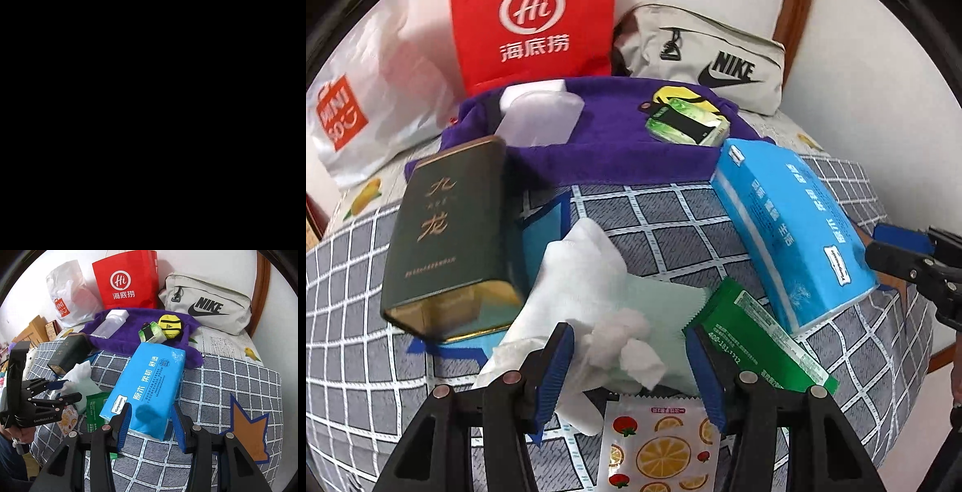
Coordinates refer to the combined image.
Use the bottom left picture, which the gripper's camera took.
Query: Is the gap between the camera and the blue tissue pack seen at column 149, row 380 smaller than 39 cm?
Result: Yes
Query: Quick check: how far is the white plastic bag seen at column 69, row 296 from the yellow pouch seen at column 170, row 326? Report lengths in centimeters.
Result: Around 41.6 cm.
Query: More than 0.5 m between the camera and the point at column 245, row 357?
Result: No
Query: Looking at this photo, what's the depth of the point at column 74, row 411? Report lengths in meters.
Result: About 0.187 m.
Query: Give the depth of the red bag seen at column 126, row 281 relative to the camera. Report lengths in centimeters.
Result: Its depth is about 29.7 cm.
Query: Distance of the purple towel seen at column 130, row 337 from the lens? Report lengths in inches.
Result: Somewhere near 12.2 in.
